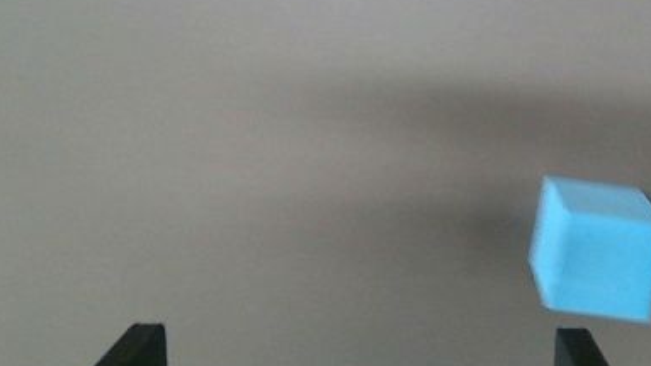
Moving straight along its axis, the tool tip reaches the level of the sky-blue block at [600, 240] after 21.6 centimetres.
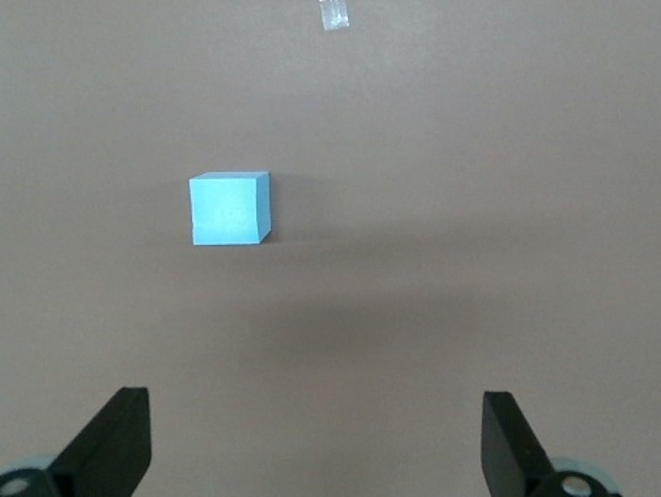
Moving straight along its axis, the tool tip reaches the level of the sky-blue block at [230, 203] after 33.9 centimetres.
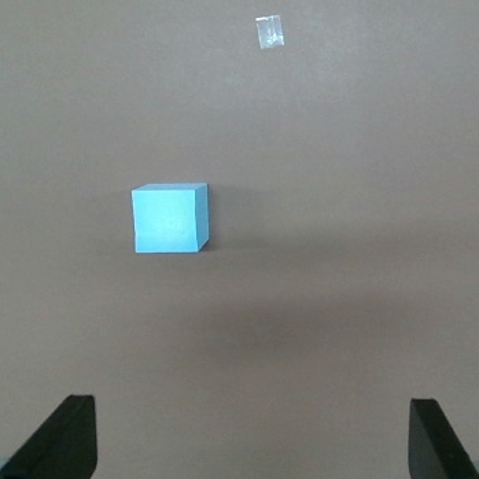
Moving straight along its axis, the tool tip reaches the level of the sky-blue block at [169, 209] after 33.5 centimetres.
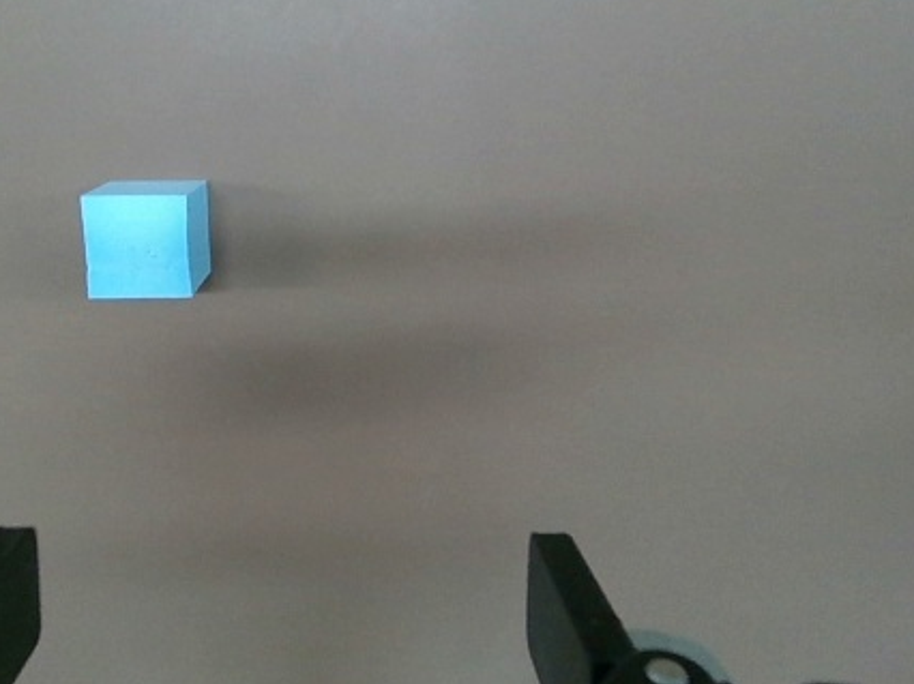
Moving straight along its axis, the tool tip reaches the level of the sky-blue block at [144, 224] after 30.7 centimetres.
